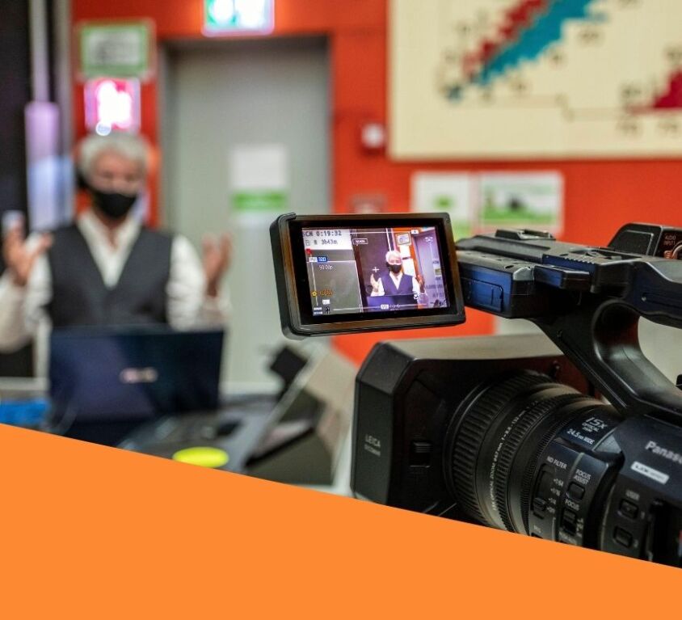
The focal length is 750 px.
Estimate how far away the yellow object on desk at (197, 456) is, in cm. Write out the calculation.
Edges: (174, 452), (228, 462)
True size ≈ 11.2 cm
Size in the image = √((228 - 174)² + (462 - 452)²) = 55 px
Depth = focal length · true size / size in the image = 750 · 11.2 / 55 = 152.7 cm
